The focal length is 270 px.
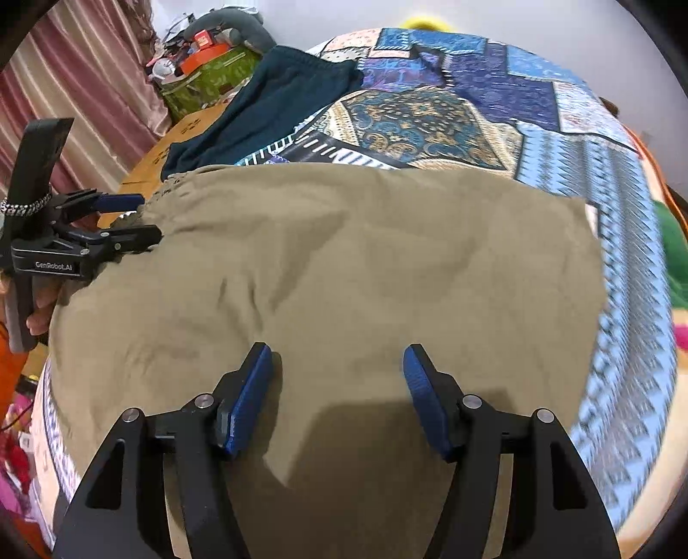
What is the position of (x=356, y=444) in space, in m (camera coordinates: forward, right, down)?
(0.098, 0.008, 0.067)

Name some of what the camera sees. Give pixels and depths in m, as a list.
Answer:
- patchwork-print bedspread (494, 103): 0.272 m

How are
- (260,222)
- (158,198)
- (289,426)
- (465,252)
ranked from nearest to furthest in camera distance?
(289,426) → (465,252) → (260,222) → (158,198)

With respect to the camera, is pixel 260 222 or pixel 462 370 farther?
pixel 260 222

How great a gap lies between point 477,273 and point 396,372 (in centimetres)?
7.1

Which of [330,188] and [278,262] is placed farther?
[330,188]

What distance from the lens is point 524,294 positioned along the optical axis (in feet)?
0.390

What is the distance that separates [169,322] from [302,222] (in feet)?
0.325

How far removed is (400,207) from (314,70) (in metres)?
0.350

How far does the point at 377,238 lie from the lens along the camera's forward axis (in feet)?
0.499

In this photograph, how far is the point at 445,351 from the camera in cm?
11.3

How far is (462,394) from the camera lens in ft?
0.252

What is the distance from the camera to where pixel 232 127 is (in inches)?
13.11

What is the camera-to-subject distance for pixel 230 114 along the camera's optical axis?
1.080 ft

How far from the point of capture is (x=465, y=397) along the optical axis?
7.3cm

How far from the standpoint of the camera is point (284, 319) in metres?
0.132

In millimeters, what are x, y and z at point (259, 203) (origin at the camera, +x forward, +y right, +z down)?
(172, -53, -56)

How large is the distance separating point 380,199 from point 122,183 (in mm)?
889
